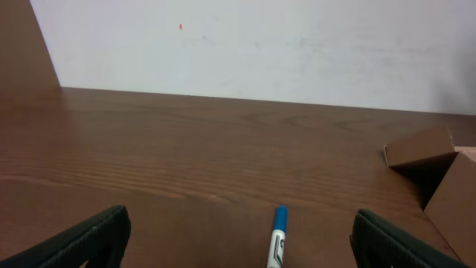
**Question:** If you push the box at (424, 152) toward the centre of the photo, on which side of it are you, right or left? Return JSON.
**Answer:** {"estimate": "right"}

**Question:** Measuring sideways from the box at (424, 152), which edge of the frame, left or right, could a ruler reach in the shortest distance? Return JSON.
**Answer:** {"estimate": "right"}

